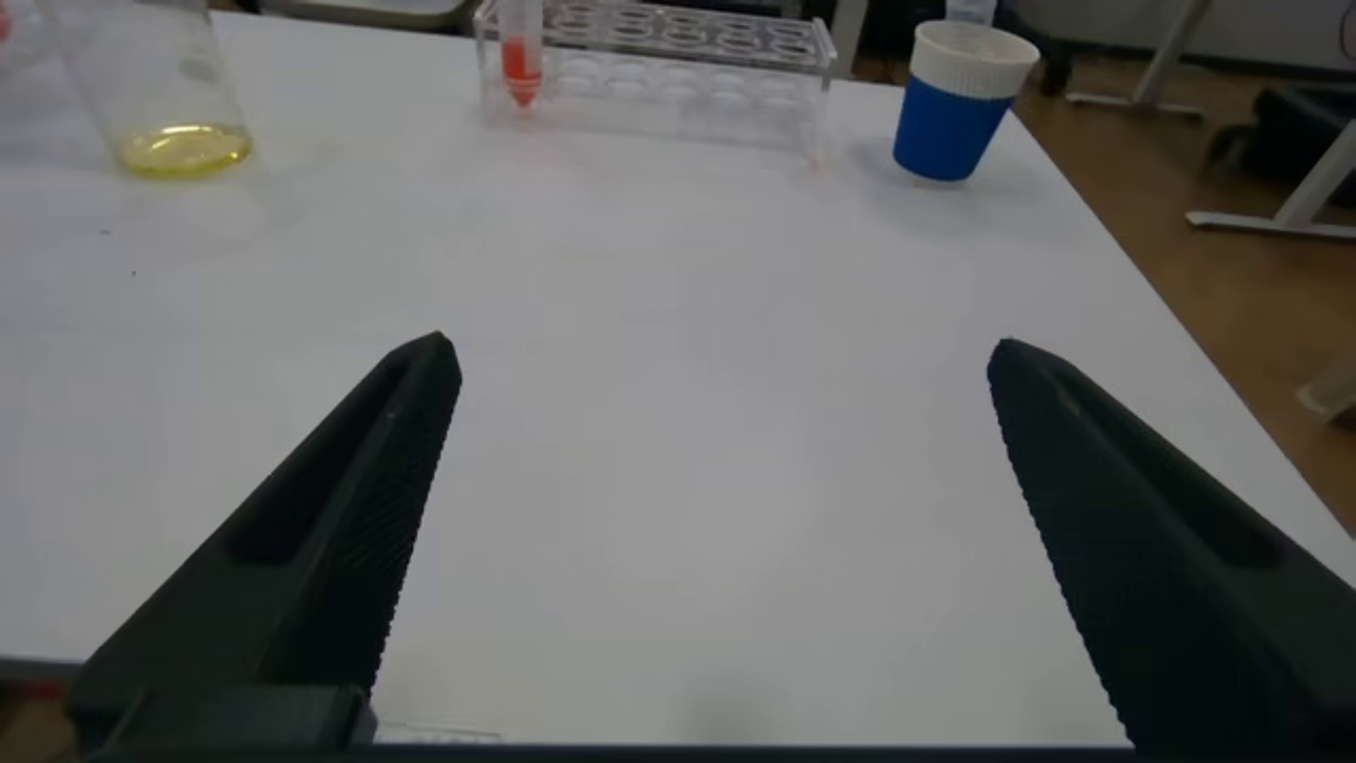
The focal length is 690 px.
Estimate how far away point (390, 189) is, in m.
0.42
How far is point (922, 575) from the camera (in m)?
0.26
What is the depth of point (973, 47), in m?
0.46
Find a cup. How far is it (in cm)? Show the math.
Position in the image: (971, 62)
Edges: (906, 92), (1004, 111)
Size in pixels = sqrt((1004 - 906)^2 + (111 - 92)^2) = 100 px
Physical size: about 6.3 cm
Depth = focal length * physical size / size in pixels = 690 * 6.3 / 100 = 43.5 cm
